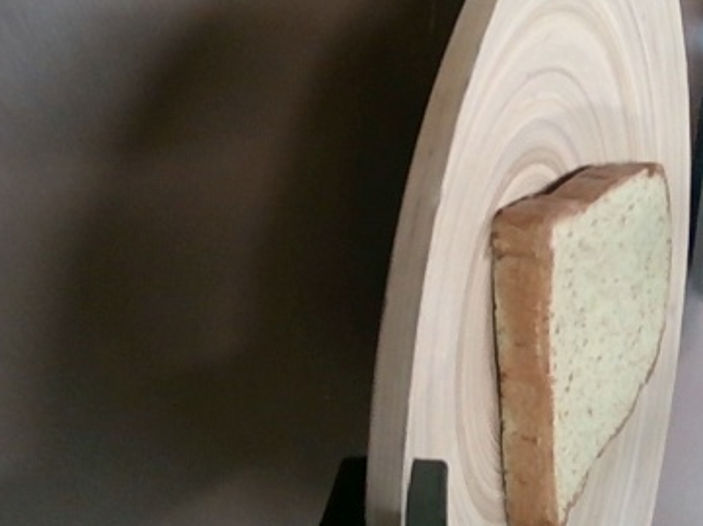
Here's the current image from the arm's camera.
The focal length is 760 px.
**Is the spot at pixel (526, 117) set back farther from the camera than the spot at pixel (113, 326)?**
yes

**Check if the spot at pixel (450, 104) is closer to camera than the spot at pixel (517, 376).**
yes

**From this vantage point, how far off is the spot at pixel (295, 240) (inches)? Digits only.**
8.4

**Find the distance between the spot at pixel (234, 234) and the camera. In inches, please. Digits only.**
7.7

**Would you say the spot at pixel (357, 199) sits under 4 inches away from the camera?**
no

